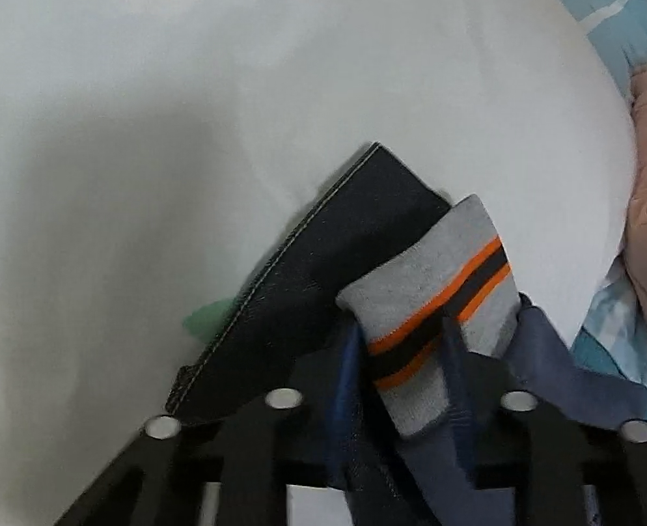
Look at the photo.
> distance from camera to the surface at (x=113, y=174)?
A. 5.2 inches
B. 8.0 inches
A
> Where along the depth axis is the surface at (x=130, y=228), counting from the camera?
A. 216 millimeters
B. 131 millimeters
B
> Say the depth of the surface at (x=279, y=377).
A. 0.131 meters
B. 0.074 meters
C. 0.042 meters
A
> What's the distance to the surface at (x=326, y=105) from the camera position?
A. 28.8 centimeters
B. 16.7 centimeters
B
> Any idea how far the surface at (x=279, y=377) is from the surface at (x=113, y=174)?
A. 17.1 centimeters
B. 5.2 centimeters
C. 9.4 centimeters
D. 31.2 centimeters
C
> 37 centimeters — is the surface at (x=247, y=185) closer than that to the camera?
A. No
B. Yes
B
